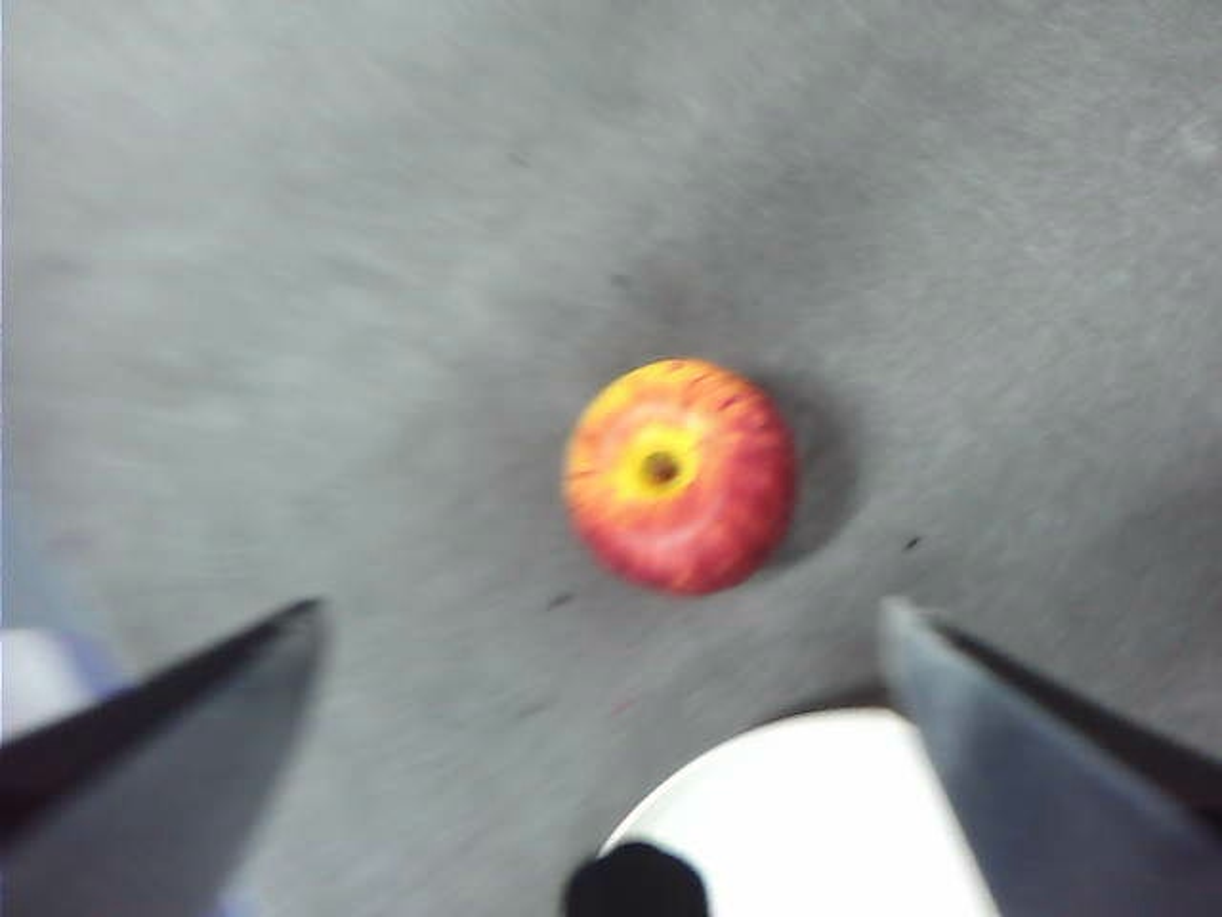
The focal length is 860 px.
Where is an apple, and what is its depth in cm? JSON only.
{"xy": [680, 463], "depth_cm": 24.2}
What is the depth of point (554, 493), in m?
0.313
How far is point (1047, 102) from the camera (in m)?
0.304
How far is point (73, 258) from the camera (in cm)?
39.3
